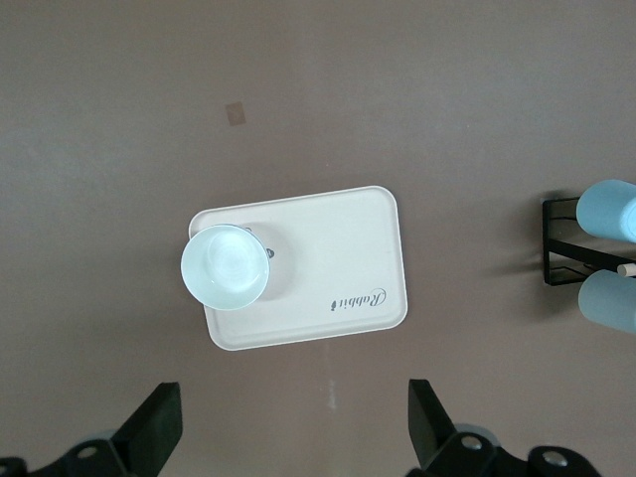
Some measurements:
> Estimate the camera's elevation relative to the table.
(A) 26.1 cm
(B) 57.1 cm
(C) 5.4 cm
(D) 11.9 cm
(B) 57.1 cm
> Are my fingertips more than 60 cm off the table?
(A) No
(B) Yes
(A) No
